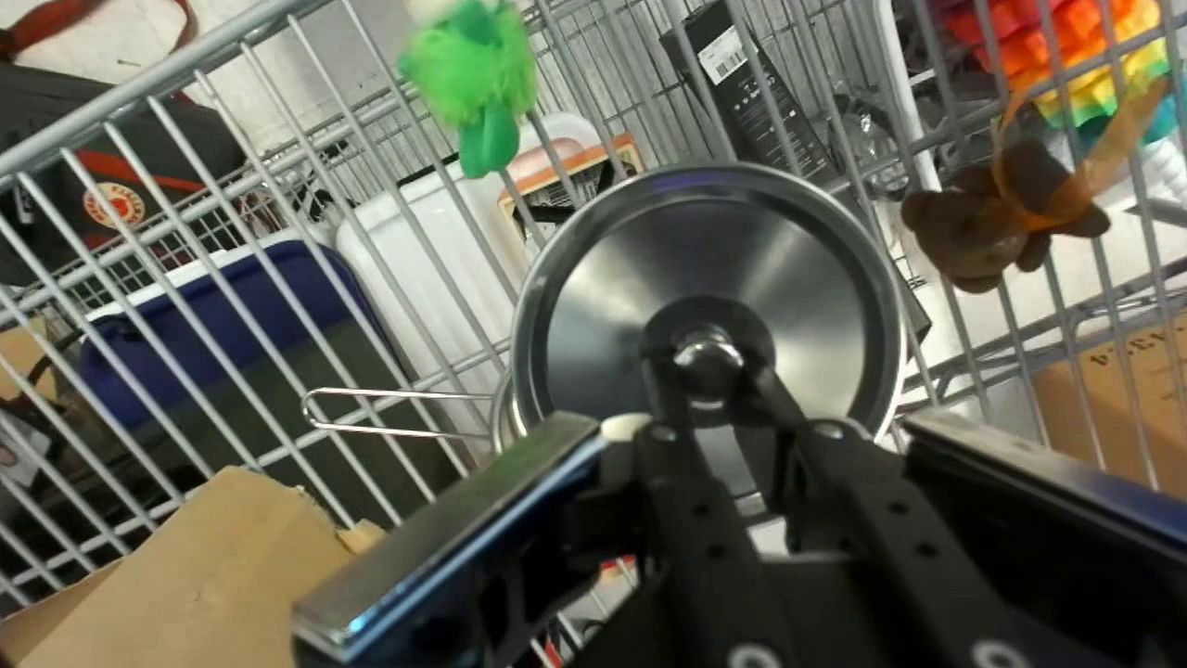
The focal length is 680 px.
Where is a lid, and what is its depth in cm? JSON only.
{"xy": [593, 306], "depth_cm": 18.8}
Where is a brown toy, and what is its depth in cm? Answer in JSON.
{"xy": [983, 223], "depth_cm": 24.9}
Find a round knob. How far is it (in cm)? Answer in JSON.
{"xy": [709, 356], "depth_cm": 17.0}
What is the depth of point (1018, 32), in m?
0.604
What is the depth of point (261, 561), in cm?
27.8
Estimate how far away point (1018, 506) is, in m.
0.111
